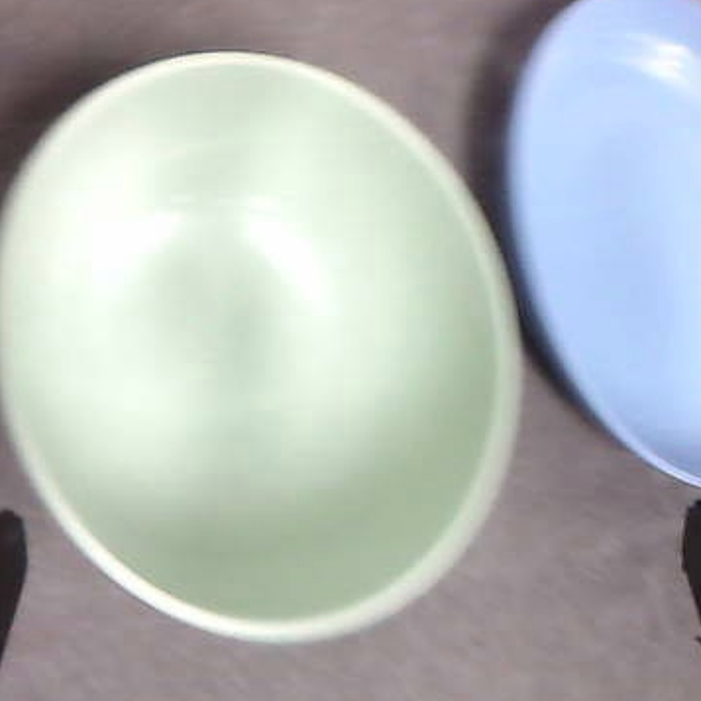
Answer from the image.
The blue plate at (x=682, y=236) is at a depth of 0.376 meters.
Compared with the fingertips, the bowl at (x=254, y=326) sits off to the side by 0.032 meters to the left.
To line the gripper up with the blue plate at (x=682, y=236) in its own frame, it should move 0.135 meters to the right and 0.029 meters down.
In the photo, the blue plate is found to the right of the gripper.
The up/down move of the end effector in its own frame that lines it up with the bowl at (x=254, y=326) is 0.024 meters down.
